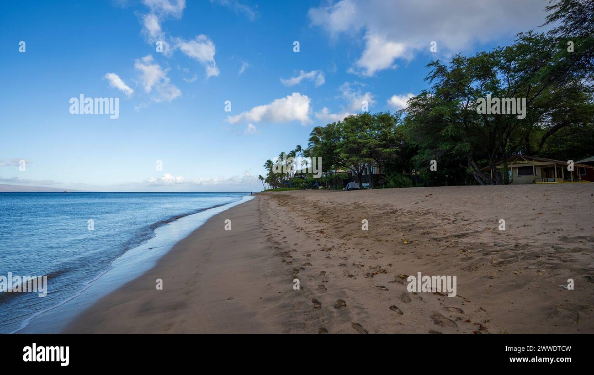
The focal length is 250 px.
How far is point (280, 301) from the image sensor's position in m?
4.13

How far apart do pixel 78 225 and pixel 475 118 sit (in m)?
32.3

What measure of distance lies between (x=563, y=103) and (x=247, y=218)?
26555 millimetres

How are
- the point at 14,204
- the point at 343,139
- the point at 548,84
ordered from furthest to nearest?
the point at 14,204
the point at 343,139
the point at 548,84

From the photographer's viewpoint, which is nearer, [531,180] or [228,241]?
[228,241]

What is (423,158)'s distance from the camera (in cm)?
2442

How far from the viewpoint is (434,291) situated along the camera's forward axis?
3971 mm

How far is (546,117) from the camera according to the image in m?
21.1

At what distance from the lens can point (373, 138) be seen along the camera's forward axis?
33.8 m

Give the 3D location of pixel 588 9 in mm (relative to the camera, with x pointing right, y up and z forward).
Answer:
(15370, 9388, 13055)

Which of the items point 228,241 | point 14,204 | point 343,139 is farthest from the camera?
point 14,204

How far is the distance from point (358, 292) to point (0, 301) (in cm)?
771

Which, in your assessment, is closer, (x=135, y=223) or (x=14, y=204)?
(x=135, y=223)

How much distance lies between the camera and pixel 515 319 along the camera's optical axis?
9.81 feet

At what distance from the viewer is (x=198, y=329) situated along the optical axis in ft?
11.5

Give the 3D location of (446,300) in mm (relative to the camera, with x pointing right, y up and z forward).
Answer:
(2215, -1671, 3668)

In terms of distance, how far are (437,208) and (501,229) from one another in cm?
337

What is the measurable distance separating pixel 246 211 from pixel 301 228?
1425cm

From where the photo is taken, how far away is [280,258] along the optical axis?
6.77 meters

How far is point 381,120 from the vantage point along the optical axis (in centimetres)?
3609

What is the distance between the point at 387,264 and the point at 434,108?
19189mm

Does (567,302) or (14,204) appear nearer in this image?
(567,302)

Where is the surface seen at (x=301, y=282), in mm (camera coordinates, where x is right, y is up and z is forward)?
(85, -1873, 4859)
